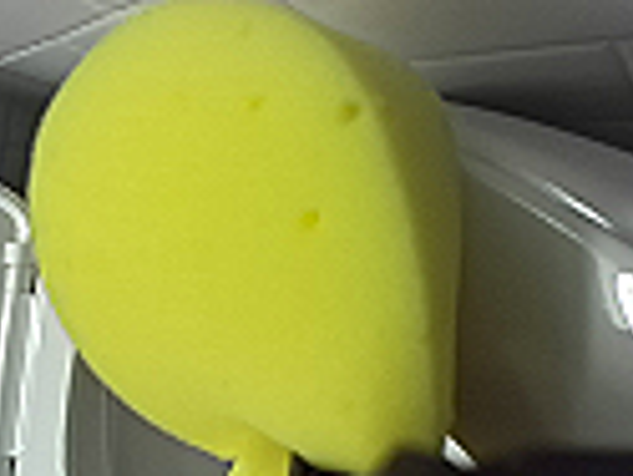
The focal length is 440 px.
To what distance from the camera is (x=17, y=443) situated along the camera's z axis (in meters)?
0.326

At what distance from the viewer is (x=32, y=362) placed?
1.073ft

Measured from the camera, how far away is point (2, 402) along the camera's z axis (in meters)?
0.326

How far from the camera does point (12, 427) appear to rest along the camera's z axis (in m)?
0.329

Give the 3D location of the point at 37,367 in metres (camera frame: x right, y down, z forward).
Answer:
(-0.217, 0.101, 0.321)

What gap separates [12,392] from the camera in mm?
329

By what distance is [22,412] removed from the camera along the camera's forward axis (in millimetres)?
328

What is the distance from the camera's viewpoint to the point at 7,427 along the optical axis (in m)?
0.327

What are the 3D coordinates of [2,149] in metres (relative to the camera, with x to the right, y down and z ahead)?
(-0.449, -0.128, 0.586)

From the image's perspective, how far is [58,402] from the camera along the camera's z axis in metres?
0.306

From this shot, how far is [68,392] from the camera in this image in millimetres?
305
